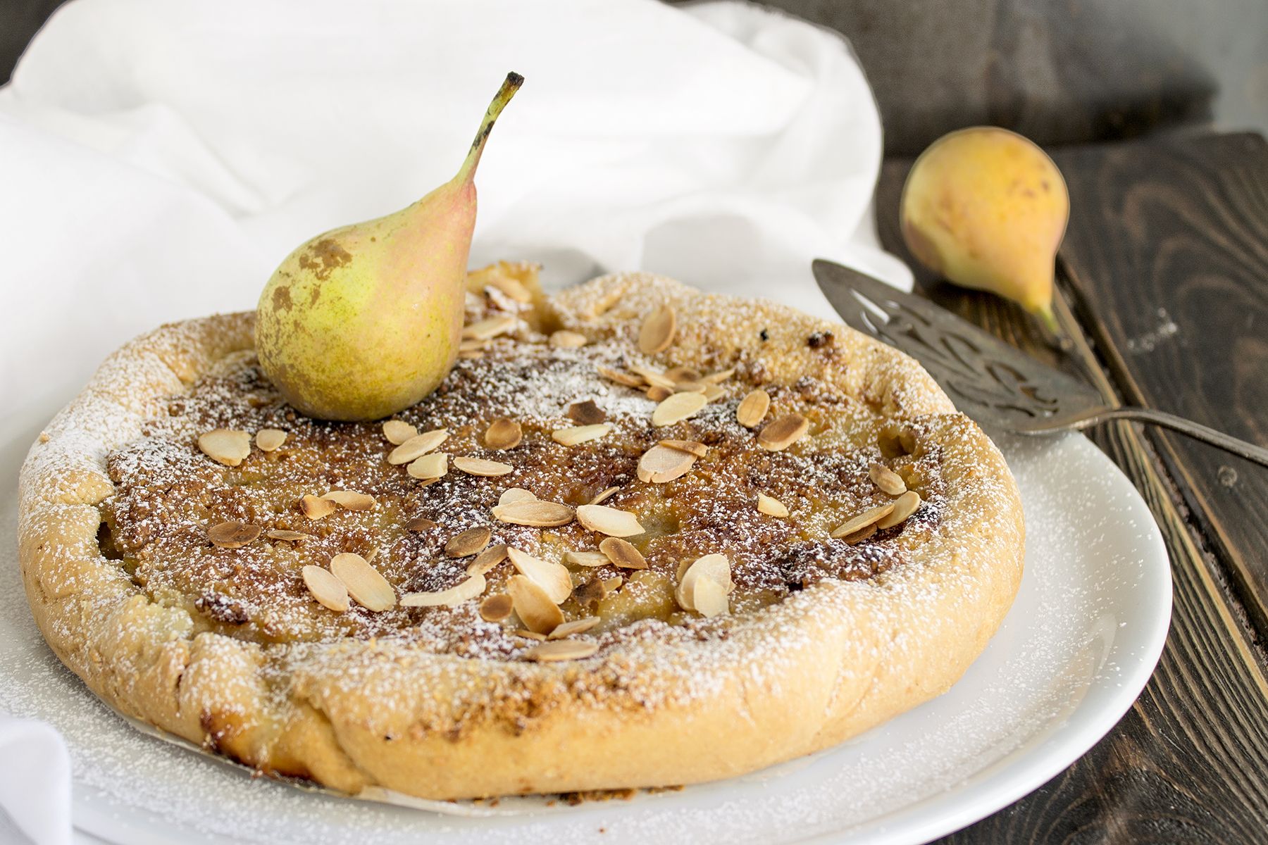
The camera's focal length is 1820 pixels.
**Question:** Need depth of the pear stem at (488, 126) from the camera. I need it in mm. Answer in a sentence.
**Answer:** Seen from the camera, the pear stem at (488, 126) lies at a depth of 500 millimeters.

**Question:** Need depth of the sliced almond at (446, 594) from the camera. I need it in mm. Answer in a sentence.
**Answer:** Seen from the camera, the sliced almond at (446, 594) lies at a depth of 434 millimeters.

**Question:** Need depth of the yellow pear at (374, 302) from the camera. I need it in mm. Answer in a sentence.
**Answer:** Seen from the camera, the yellow pear at (374, 302) lies at a depth of 495 millimeters.

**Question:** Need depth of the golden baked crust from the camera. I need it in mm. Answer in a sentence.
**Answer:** Seen from the camera, the golden baked crust lies at a depth of 403 millimeters.

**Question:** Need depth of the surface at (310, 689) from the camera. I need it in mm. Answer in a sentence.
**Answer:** Seen from the camera, the surface at (310, 689) lies at a depth of 409 millimeters.

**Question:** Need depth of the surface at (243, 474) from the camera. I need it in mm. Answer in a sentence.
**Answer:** Seen from the camera, the surface at (243, 474) lies at a depth of 488 millimeters.

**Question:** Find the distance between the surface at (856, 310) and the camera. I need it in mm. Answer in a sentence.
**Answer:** The camera is separated from the surface at (856, 310) by 583 millimeters.

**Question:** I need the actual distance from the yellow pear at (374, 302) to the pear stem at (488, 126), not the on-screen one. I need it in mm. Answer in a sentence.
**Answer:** The yellow pear at (374, 302) and the pear stem at (488, 126) sit about 58 millimeters from each other.

